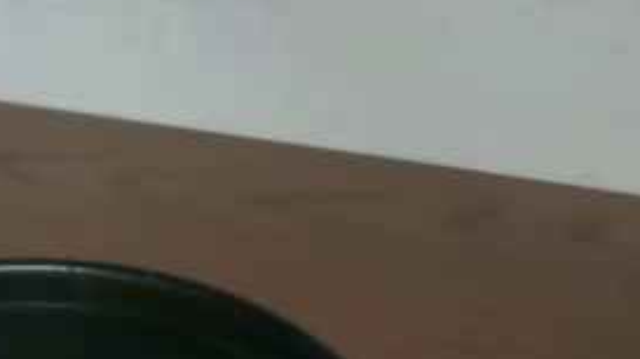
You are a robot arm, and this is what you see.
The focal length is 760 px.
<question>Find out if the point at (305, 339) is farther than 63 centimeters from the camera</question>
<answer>no</answer>
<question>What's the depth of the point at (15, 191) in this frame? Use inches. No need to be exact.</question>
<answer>21</answer>
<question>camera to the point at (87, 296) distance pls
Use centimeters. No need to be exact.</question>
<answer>40</answer>
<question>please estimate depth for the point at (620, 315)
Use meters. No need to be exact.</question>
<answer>0.44</answer>
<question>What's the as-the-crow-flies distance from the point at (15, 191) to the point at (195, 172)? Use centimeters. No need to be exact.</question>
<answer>12</answer>
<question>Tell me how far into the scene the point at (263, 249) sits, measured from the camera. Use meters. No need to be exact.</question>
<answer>0.48</answer>
